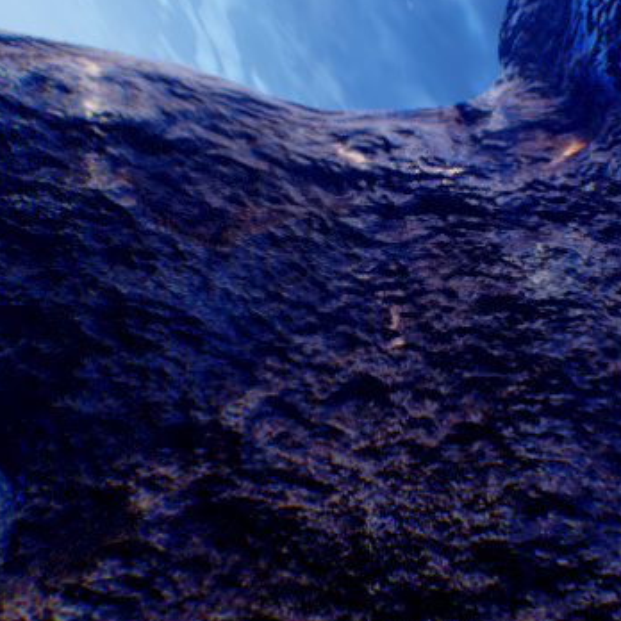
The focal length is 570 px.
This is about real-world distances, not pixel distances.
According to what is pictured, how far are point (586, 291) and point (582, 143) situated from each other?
1.08m

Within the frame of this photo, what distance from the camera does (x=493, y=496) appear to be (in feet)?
6.37

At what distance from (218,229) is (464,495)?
1481mm

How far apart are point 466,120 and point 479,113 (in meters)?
0.09

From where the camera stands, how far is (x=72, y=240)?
7.82 ft

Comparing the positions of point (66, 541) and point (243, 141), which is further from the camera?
point (243, 141)

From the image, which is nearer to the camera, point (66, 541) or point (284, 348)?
point (66, 541)

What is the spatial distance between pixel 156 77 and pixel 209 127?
38cm

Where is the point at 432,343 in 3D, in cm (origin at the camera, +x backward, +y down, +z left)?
(-242, 13, -53)

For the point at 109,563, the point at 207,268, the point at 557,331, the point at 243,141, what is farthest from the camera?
the point at 243,141

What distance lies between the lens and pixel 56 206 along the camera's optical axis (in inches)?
94.9

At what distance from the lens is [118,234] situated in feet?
7.92

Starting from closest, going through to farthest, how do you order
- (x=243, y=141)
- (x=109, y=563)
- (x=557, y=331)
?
1. (x=109, y=563)
2. (x=557, y=331)
3. (x=243, y=141)

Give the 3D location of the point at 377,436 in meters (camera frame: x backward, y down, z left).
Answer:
(-2.23, 0.47, -0.27)

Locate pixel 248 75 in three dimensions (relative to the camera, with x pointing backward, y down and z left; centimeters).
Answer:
(-2043, -856, 216)

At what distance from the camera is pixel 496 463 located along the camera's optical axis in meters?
2.02

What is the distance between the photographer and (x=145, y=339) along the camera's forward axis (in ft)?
7.75

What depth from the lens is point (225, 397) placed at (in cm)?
239

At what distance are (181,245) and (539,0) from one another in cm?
308

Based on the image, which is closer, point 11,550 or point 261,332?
point 11,550

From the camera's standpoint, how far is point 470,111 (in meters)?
3.45

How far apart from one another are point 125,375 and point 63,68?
4.56ft

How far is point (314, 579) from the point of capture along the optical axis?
196cm
